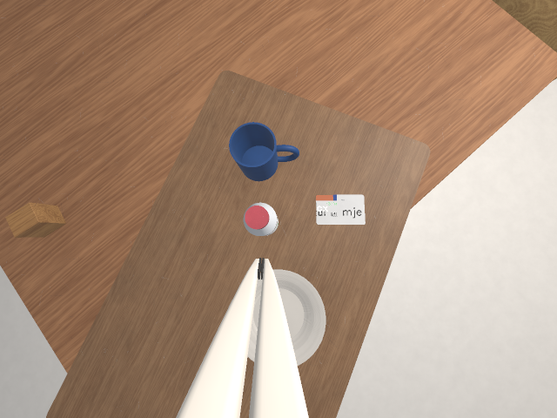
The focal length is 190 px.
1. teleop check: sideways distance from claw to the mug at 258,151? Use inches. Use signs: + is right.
-0.9
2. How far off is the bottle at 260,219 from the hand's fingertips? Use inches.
4.1
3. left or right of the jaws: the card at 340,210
right
